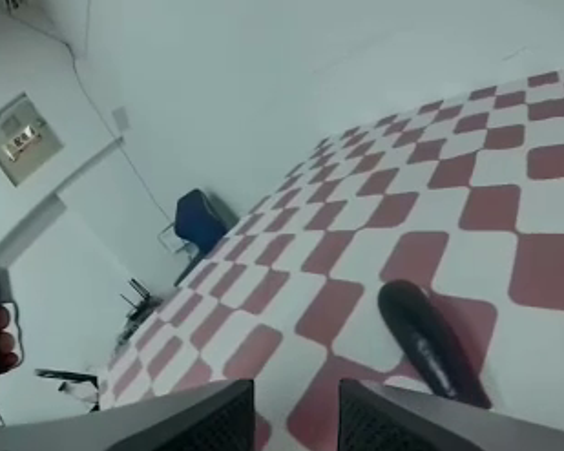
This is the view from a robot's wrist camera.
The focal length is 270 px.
1. Depth reading at the spot at (x=41, y=238)? (in metres) Use a full sentence.
By my estimate, the spot at (x=41, y=238) is 1.73 m from the camera.
2. Looking at this photo, what's the depth of the spot at (x=287, y=223)? (in metres) Use a full sentence.
The camera is separated from the spot at (x=287, y=223) by 0.57 m.
3. When you look at this photo, can you tell me which of the two, the spot at (x=174, y=77) or the spot at (x=214, y=203), is positioned farther away from the camera that took it? Use a full sentence.
Of the spot at (x=174, y=77) and the spot at (x=214, y=203), the more distant from the viewpoint is the spot at (x=214, y=203).
4. Report the depth value at the spot at (x=57, y=183). (in metres) Use a full sentence.
The camera sees the spot at (x=57, y=183) at a depth of 1.74 m.
5. Could you estimate how far the spot at (x=90, y=356) is from the camera? (in metres) Use a full sentence.
The estimated depth of the spot at (x=90, y=356) from the camera is 1.91 m.
